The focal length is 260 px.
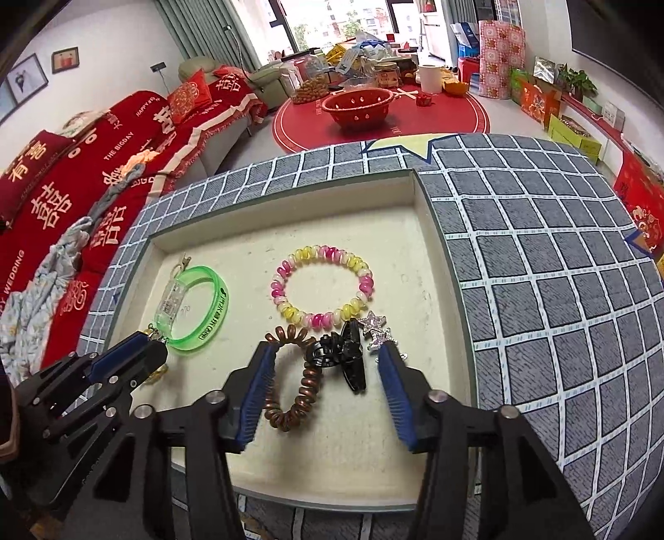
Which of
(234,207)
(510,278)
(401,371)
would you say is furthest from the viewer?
(234,207)

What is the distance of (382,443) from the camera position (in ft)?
0.374

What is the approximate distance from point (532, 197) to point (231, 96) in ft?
6.443

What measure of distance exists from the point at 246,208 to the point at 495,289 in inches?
8.09

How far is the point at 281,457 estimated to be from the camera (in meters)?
0.121

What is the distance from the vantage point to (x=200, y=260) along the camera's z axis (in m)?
0.232

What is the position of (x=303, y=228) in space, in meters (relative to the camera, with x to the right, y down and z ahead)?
(-0.018, -0.047, 0.212)

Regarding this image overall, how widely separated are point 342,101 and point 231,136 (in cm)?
125.2

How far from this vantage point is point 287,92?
69.73 inches

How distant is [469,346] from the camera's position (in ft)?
0.330

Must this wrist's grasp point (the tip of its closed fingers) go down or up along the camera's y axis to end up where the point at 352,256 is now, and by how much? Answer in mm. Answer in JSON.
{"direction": "up", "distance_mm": 55}

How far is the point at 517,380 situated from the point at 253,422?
0.139 metres

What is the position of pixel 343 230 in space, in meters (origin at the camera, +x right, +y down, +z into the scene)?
(0.015, -0.042, 0.199)

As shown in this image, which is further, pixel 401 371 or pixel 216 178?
pixel 216 178

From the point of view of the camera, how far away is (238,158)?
163.1 centimetres

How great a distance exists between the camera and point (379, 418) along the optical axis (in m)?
0.122

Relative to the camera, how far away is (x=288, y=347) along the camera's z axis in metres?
0.157

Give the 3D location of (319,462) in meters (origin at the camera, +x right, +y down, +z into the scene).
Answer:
(-0.003, 0.098, 0.116)

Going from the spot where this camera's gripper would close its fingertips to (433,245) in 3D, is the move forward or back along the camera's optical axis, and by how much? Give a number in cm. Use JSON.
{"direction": "forward", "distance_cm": 2.3}

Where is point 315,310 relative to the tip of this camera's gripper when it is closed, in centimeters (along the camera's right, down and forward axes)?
(-0.7, -1.9, 3.8)

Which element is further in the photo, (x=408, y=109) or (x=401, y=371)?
(x=408, y=109)

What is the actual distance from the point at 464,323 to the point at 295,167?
0.852 feet

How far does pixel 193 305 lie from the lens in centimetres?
20.1

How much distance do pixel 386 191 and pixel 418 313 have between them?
98 millimetres

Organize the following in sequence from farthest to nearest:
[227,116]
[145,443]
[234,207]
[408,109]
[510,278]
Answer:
[227,116]
[408,109]
[234,207]
[510,278]
[145,443]

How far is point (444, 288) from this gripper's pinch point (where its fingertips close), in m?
0.076
